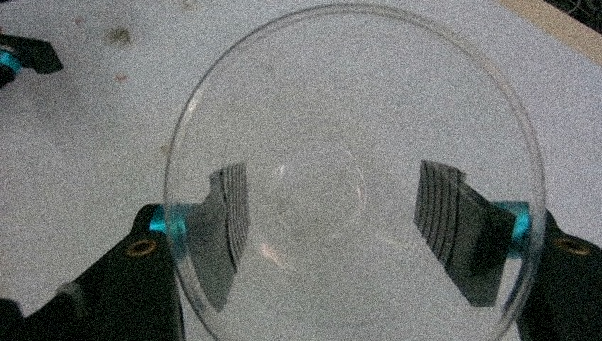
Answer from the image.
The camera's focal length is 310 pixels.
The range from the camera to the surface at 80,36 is thirty-one centimetres.
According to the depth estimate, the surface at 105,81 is twenty-eight centimetres from the camera.
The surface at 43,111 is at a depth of twenty-seven centimetres.
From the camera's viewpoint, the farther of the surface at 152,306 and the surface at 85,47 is the surface at 85,47.
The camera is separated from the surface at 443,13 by thirty-two centimetres.
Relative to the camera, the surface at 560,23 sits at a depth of thirty-four centimetres.
